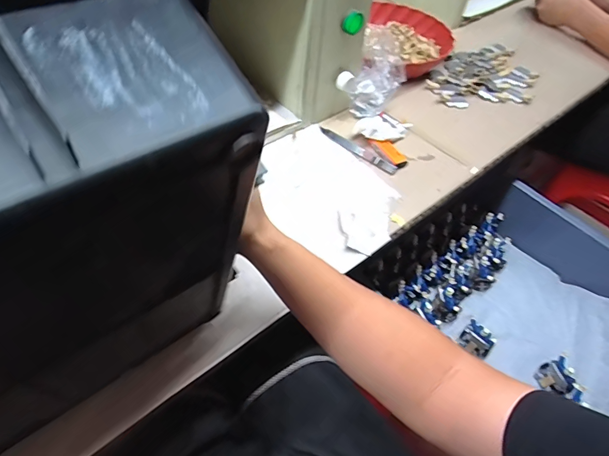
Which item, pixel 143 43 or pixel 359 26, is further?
pixel 359 26

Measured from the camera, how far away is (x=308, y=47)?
49.3cm

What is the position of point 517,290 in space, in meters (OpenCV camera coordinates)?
(0.391, 0.115, 0.726)

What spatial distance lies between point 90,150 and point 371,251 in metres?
0.367

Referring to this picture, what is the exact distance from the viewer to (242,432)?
1.398ft

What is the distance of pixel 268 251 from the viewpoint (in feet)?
1.023

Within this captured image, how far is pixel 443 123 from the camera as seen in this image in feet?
2.293

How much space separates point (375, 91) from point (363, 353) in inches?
16.59

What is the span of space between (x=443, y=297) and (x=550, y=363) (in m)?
0.180

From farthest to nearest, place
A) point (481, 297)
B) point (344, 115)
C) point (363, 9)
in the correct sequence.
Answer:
1. point (481, 297)
2. point (344, 115)
3. point (363, 9)

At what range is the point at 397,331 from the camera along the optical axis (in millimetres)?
331

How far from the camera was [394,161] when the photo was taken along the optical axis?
0.546 metres

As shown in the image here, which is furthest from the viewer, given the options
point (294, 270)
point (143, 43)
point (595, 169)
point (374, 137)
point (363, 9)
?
point (595, 169)

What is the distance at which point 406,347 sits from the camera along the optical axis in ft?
1.077

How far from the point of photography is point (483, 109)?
2.247 feet

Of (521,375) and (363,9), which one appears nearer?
(363,9)

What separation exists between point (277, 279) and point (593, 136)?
36.85 inches

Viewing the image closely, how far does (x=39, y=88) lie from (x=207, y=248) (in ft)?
0.370

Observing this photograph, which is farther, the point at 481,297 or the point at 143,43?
the point at 481,297

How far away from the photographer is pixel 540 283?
741 millimetres

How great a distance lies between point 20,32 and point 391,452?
0.455 meters

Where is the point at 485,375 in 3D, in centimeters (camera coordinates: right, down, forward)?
(15.0, 12.3, 32.6)

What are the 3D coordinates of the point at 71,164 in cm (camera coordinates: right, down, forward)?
(-7.3, -2.0, 11.9)
